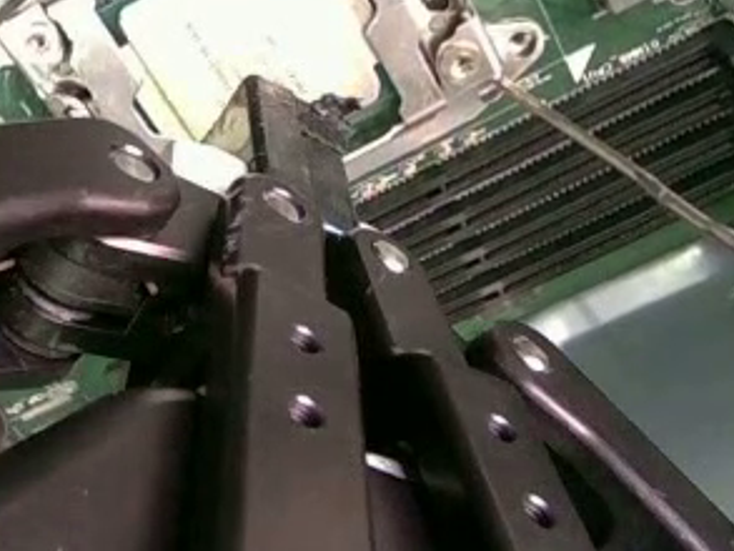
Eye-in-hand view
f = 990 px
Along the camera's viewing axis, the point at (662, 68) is 20.8 centimeters out.
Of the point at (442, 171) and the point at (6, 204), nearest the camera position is the point at (6, 204).
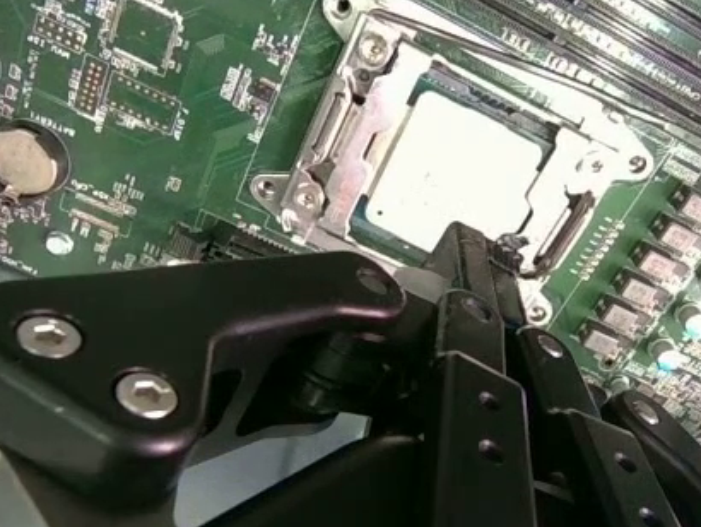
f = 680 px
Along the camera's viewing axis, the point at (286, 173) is 20.6 centimeters out.
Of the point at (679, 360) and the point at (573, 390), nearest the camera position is the point at (573, 390).
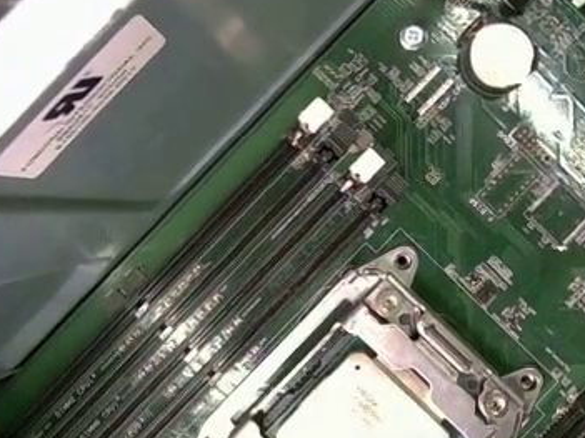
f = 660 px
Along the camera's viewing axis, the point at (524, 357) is 20.4 centimeters out.
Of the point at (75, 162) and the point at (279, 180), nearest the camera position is the point at (75, 162).
